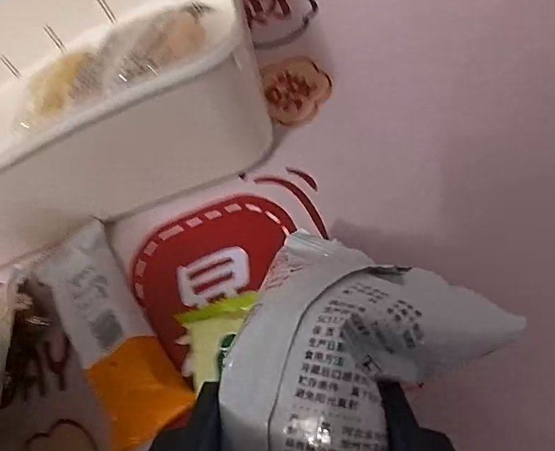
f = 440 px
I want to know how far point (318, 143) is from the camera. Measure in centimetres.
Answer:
22.6 centimetres
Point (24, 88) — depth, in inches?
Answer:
13.8 inches
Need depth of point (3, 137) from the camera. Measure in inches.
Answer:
12.7 inches
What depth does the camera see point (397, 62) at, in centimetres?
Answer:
24.0 centimetres
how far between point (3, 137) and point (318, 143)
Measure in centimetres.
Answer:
28.2 centimetres
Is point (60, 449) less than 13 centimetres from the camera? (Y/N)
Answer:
N
